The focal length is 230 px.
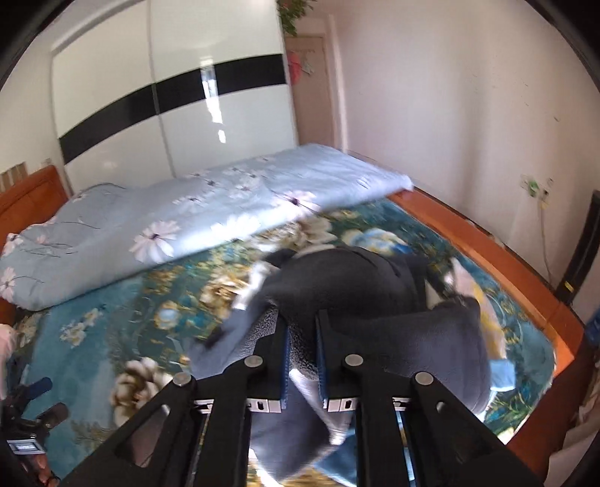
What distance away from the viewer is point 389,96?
6.012ft

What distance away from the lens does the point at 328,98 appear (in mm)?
2906

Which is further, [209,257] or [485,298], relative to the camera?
[209,257]

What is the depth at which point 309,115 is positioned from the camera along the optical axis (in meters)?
3.039

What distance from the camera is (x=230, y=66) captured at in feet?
4.054

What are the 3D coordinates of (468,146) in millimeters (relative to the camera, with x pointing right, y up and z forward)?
(1274, 834, 1224)

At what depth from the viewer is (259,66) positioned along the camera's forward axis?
4.263 feet

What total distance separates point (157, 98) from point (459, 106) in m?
2.298

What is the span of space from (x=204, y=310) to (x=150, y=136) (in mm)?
1691

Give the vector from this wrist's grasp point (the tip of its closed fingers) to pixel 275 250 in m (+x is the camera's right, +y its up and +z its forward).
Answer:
(-0.059, 0.052, 0.442)

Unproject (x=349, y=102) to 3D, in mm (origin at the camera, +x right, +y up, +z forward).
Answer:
(702, 2131, 2594)

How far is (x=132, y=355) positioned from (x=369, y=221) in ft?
2.253

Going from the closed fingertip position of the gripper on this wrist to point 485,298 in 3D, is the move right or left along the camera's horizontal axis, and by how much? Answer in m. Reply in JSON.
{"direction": "right", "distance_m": 0.338}

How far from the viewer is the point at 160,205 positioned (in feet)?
2.965

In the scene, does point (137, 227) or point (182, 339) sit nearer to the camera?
point (182, 339)

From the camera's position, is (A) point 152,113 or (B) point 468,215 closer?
(A) point 152,113

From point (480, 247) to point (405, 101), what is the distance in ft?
6.539

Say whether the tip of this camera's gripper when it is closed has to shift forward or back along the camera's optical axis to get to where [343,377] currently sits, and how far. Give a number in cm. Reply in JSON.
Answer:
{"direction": "back", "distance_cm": 5.4}

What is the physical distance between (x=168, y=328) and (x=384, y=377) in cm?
46.2

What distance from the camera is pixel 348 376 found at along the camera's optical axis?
2.98 inches

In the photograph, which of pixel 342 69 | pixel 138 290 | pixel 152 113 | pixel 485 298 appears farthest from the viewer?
pixel 342 69

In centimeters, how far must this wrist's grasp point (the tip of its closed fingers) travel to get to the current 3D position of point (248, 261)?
44.5

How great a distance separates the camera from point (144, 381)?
30.2 centimetres

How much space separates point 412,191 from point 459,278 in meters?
0.486

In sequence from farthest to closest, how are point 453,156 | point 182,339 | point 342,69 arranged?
1. point 342,69
2. point 453,156
3. point 182,339

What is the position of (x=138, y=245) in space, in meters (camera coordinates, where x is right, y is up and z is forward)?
(-0.514, 0.038, 0.606)

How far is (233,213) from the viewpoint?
0.662 metres
